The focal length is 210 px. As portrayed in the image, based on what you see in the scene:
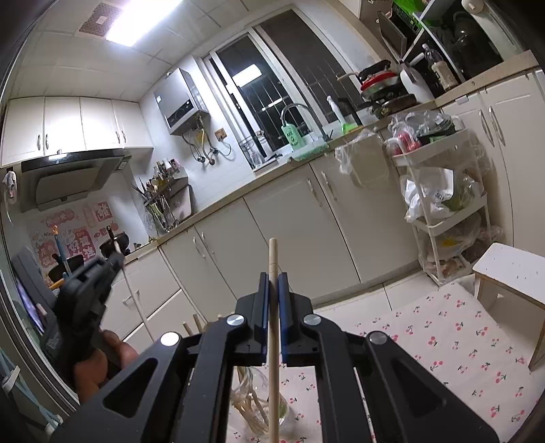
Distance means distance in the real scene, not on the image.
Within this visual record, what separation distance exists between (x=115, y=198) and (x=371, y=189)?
6.826ft

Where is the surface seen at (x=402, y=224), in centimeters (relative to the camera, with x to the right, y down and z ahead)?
(60.3, -1.9, 85.7)

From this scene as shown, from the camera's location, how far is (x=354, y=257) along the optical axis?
99.3 cm

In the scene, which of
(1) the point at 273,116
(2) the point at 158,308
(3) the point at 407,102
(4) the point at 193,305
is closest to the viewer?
(3) the point at 407,102

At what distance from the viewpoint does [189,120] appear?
4.661ft

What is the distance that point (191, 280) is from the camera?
131.8 centimetres

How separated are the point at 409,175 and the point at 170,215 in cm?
174.3

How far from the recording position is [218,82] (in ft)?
4.978

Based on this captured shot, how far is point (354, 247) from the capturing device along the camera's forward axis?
975mm

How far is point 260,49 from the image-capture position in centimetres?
134.7

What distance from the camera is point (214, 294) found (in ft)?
4.268

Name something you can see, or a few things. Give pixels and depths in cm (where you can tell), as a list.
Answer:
- clear glass jar (259, 406)
- white stool (511, 273)
- white trolley (444, 149): 52.0 cm

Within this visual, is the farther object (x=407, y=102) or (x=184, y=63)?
(x=184, y=63)

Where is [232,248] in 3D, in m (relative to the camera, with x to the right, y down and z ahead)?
(-0.235, 0.110, 1.155)

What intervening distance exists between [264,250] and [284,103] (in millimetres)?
1181

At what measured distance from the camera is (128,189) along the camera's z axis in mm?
1738

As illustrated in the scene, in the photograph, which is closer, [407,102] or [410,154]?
[410,154]

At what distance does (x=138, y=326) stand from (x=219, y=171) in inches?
50.66
